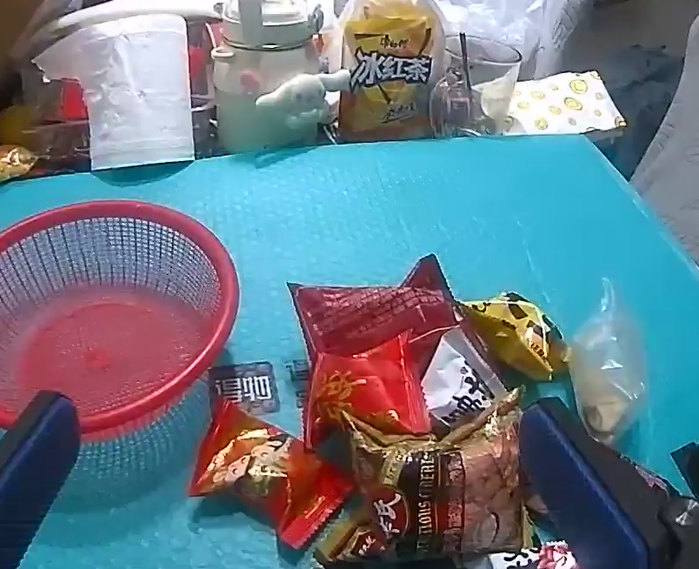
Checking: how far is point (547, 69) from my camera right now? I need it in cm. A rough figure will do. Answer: 66
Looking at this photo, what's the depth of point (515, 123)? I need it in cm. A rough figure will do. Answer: 55
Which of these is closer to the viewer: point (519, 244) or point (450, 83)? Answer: point (519, 244)
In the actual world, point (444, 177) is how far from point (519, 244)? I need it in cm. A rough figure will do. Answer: 9
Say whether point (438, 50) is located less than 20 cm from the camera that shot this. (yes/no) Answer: No
